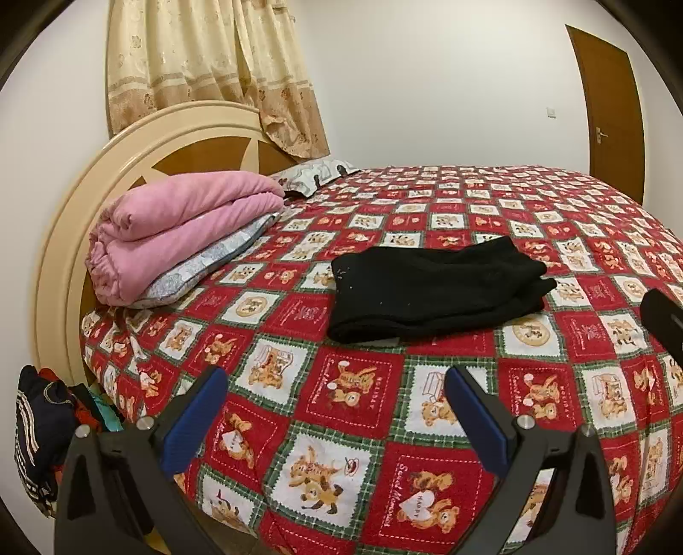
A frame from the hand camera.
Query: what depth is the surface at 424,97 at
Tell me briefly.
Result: 161.5 cm.
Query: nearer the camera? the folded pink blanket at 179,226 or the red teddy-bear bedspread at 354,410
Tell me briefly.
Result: The red teddy-bear bedspread, I think.
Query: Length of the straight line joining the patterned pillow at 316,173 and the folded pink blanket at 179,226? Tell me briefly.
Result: Roughly 73.4 cm.
